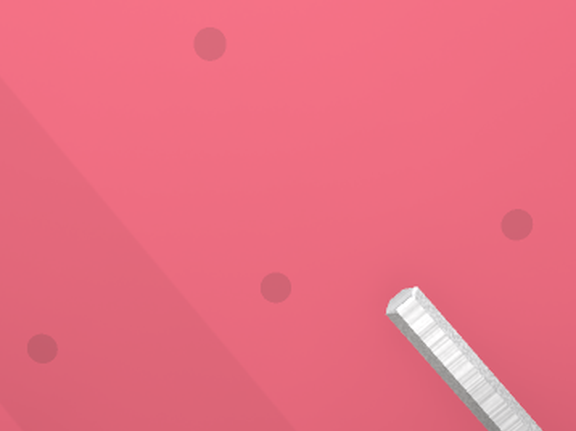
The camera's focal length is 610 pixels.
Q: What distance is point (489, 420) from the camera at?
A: 13.9cm.
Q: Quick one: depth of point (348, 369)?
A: 14.4cm.
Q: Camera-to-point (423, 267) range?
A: 14.2cm.
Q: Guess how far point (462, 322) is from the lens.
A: 14.4cm.
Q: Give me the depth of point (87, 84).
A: 13.2cm.
